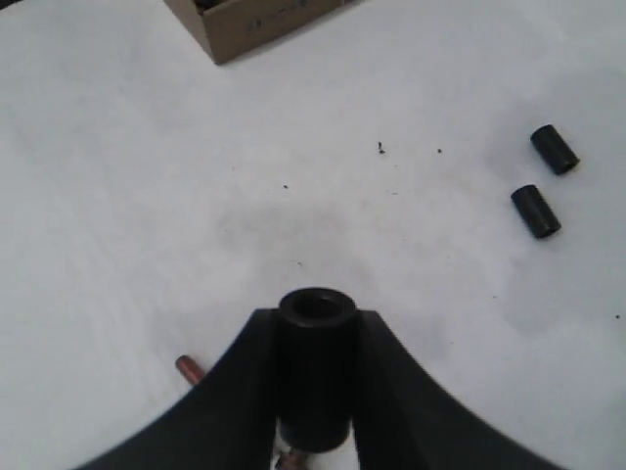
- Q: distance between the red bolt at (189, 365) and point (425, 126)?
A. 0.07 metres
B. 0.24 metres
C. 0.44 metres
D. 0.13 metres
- B
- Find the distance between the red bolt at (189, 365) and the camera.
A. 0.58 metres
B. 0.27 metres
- B
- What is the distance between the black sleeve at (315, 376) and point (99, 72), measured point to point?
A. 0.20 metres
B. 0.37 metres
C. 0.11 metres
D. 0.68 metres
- B
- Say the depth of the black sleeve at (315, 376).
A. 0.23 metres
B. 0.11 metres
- B
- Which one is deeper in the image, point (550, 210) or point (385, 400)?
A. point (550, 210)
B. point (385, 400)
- A
